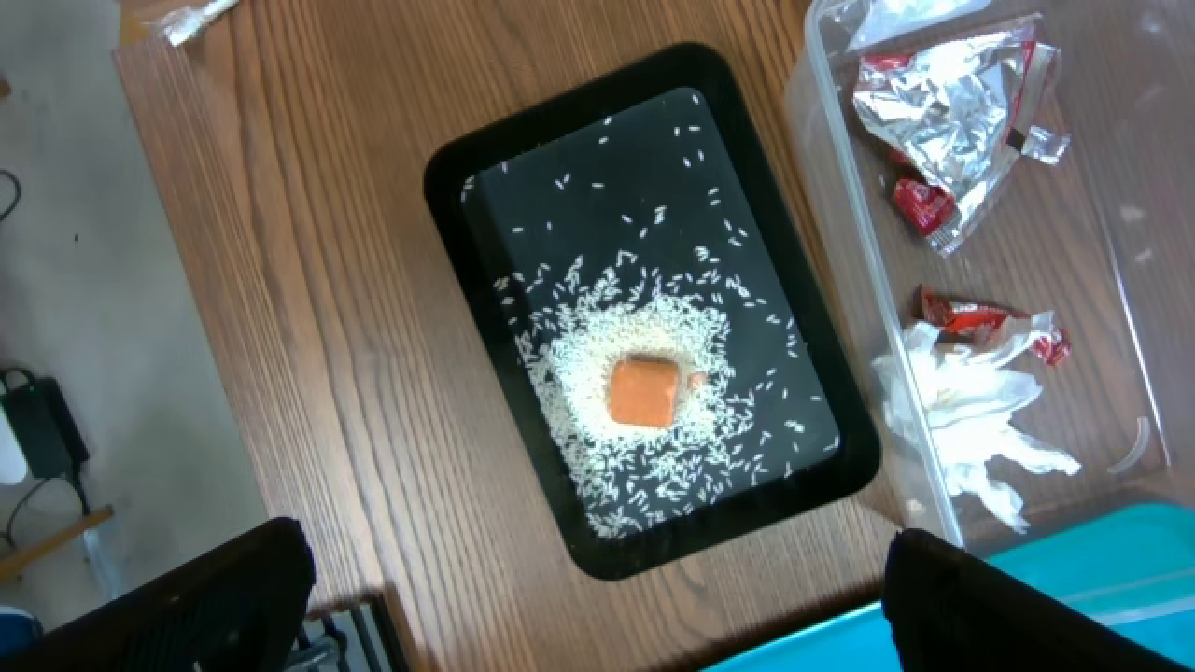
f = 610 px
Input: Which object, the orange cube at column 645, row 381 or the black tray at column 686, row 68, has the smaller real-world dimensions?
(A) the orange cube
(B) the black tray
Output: (A)
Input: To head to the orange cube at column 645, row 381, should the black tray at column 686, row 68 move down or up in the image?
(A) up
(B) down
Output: (B)
